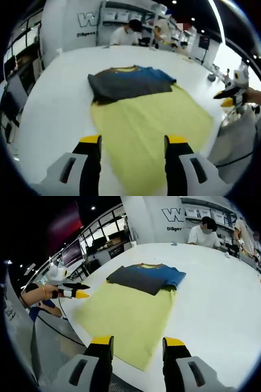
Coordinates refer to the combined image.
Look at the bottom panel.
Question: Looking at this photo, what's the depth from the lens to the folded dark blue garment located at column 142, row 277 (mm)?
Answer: 363 millimetres

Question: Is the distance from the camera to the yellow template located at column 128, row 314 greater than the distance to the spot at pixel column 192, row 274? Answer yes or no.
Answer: no

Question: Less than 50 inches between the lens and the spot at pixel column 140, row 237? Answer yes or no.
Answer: no

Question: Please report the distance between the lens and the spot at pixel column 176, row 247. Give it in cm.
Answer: 65.4 centimetres

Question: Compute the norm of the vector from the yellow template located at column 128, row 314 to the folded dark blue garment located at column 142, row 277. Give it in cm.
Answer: 18.6 centimetres

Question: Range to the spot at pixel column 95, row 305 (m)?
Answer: 0.327 metres

